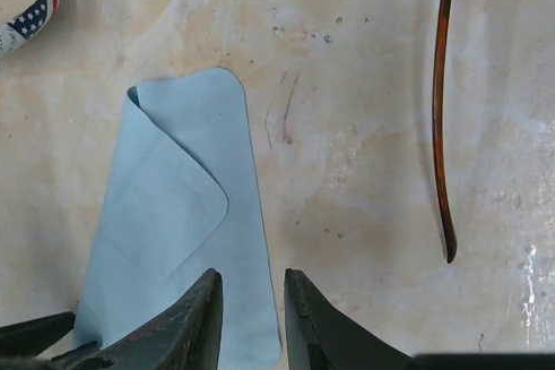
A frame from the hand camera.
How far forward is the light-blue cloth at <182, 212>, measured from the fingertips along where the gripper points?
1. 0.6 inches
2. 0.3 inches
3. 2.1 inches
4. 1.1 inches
3.
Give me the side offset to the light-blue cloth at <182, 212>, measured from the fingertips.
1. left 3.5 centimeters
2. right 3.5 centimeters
1.
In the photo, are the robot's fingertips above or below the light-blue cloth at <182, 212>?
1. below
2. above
1.
